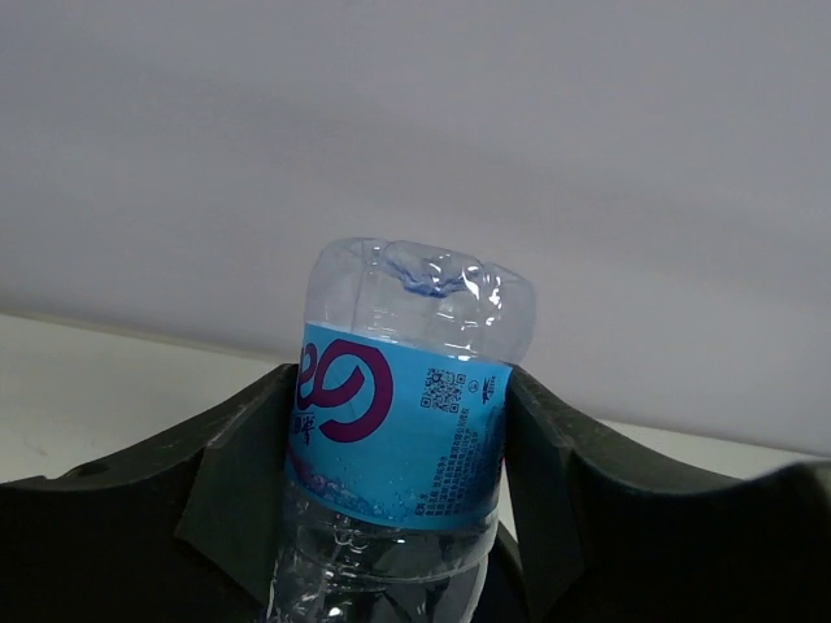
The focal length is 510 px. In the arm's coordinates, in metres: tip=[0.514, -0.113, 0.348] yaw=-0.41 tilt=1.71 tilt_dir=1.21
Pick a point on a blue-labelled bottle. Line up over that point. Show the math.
Blue-labelled bottle: pixel (417, 327)
Going straight down, the gripper lands at: (399, 374)
Error right in the image ≈ -0.003 m
Error up in the image ≈ -0.013 m (measured parallel to the ground, though from here the point appears above the landing spot)
Image right, in the arm's axes = (cos(yaw), sin(yaw)) = (cos(-0.41), sin(-0.41)) = (0.917, -0.399)
Image up, in the arm's axes = (-sin(yaw), cos(yaw)) = (0.399, 0.917)
Move = error right × image right + error up × image up = -0.003 × (0.917, -0.399) + (-0.013) × (0.399, 0.917) = (-0.008, -0.011) m
Goal = tip + move = (0.514, -0.113) + (-0.008, -0.011) = (0.506, -0.124) m
Length of the move = √((-0.008)² + (-0.011)²) = 0.014 m
Already lined up (within 0.02 m)? 0.014 < 0.02, so yes
